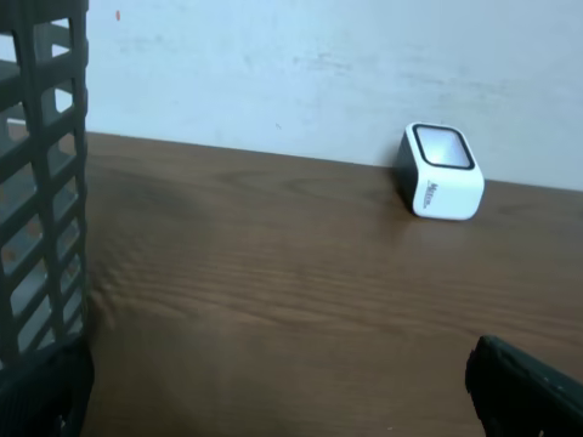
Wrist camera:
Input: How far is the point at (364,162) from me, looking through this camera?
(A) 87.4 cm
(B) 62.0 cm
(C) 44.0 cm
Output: (B) 62.0 cm
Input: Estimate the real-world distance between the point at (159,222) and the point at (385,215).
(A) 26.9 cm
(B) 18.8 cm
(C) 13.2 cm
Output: (A) 26.9 cm
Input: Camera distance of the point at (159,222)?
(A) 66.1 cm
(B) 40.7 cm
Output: (B) 40.7 cm
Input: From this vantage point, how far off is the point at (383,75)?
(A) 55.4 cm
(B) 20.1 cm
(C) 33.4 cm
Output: (A) 55.4 cm
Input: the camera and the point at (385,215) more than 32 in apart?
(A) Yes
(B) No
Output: (B) No
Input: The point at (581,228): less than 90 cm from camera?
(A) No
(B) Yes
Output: (B) Yes
